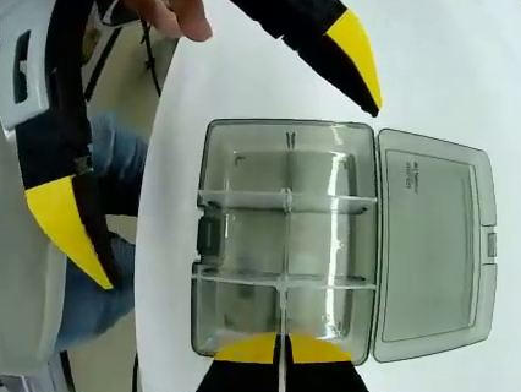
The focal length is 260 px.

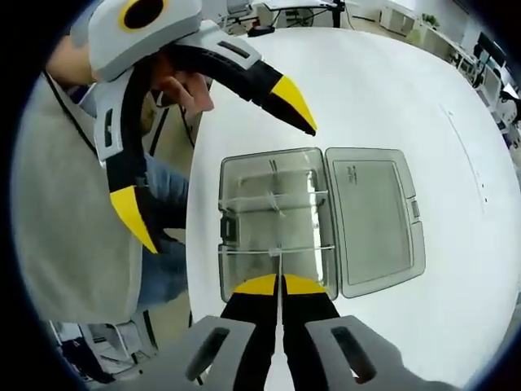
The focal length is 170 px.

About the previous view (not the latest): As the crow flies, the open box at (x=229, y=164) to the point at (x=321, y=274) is 11.7 centimeters.
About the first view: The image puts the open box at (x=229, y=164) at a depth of 21.8 centimeters.
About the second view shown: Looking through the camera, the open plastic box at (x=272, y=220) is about 21.2 centimeters away.
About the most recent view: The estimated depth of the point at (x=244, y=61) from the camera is 8.8 centimeters.
